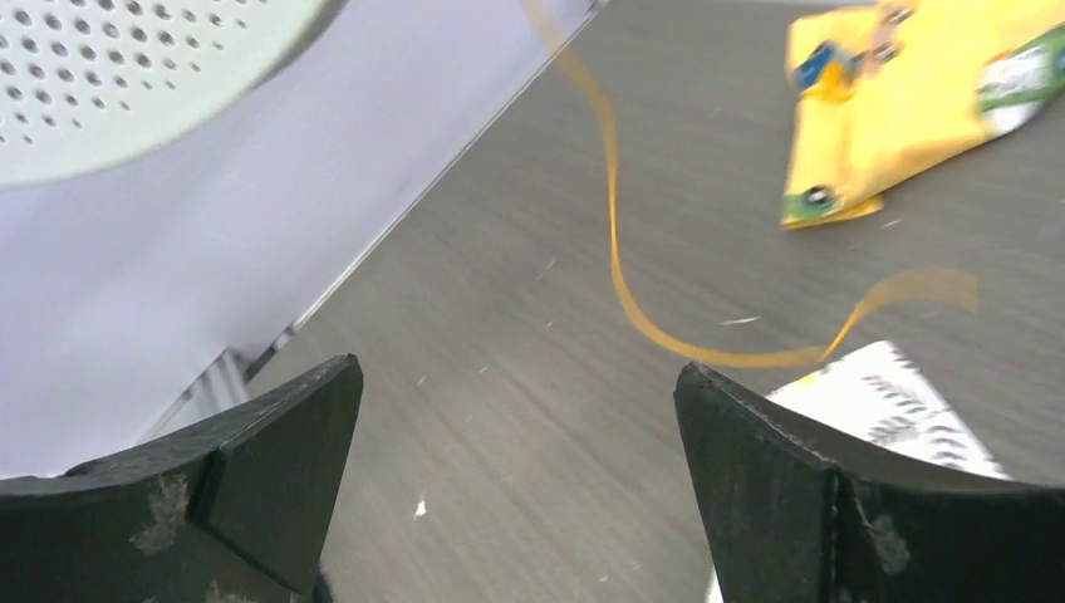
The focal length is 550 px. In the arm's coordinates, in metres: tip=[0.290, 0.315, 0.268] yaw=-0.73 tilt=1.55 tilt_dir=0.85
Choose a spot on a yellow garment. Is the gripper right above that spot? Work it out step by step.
Yellow garment: pixel (970, 78)
Spot straight below the gripper: (703, 570)
Gap right in the picture ≈ 0.256 m
Gap up in the picture ≈ 0.284 m
Picture right, in the arm's axes = (cos(yaw), sin(yaw)) = (cos(-0.73), sin(-0.73)) = (0.745, -0.667)
Picture up, in the arm's axes = (-sin(yaw), cos(yaw)) = (0.667, 0.745)
Move = gap right × picture right + gap up × picture up = 0.256 × (0.745, -0.667) + 0.284 × (0.667, 0.745) = (0.380, 0.041) m
New position = tip + move = (0.290, 0.315) + (0.380, 0.041) = (0.670, 0.356) m
Distance to move = √(0.380² + 0.041²) = 0.382 m
Lined up (within 0.02 m)? 0.382 ≥ 0.02, so no
